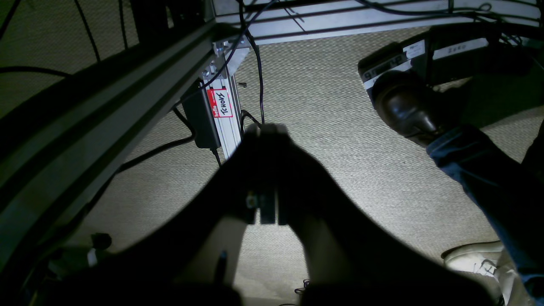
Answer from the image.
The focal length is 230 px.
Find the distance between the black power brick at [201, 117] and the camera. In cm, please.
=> ~55.7 cm
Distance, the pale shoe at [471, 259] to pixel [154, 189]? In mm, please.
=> ~1250 mm
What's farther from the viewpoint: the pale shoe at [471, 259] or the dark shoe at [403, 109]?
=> the pale shoe
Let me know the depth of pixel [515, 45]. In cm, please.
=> ~45.2 cm
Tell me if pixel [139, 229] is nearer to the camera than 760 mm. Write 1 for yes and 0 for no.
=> 0
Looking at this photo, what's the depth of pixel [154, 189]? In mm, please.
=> ~852 mm
